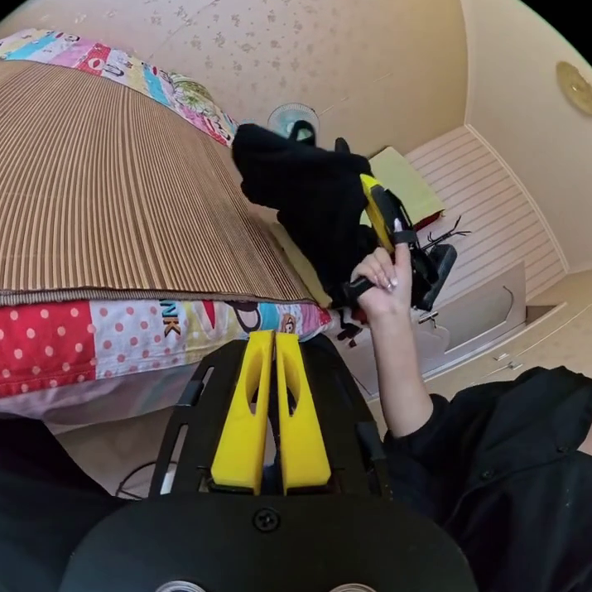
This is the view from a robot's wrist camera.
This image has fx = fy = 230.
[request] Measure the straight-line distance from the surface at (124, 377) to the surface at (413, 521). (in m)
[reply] 0.302 m
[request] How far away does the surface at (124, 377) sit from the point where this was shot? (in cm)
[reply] 22.0 cm
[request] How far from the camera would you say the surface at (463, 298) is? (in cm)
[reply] 214.6 cm
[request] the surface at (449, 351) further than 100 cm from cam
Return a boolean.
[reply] true
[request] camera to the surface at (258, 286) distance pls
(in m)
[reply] 0.508 m
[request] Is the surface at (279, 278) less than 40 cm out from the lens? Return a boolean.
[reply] false
